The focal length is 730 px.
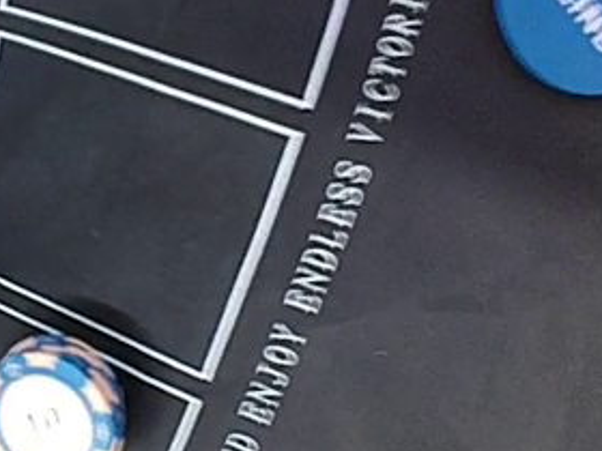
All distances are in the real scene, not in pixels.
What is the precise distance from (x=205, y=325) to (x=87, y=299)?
0.04 meters

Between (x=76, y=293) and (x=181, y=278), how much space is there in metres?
0.03

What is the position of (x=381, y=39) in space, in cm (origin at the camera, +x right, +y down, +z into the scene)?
(2.1, -4.6, 18.0)

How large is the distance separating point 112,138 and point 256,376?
75mm

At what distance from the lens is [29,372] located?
18.2 centimetres

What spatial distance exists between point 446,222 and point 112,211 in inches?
3.49

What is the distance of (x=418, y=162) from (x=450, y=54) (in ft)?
0.09

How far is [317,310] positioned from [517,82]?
0.251 feet

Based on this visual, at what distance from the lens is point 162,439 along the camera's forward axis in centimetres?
19.8

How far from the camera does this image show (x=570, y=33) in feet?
0.55

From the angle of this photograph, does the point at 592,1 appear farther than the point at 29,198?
No

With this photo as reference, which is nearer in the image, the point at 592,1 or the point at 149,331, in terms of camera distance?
the point at 592,1

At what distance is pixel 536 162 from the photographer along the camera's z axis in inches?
7.03

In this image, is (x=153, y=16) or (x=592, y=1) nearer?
(x=592, y=1)

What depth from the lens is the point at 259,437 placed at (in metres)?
0.19

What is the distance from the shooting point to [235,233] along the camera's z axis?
191 mm

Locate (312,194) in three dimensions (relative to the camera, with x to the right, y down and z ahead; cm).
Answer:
(0.3, -0.8, 18.7)

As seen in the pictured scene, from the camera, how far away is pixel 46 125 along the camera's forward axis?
7.74 inches

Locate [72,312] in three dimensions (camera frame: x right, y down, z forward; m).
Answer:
(-0.064, 0.025, 0.199)

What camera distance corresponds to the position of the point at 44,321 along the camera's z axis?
20.1 centimetres

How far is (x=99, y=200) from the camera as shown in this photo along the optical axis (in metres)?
0.20
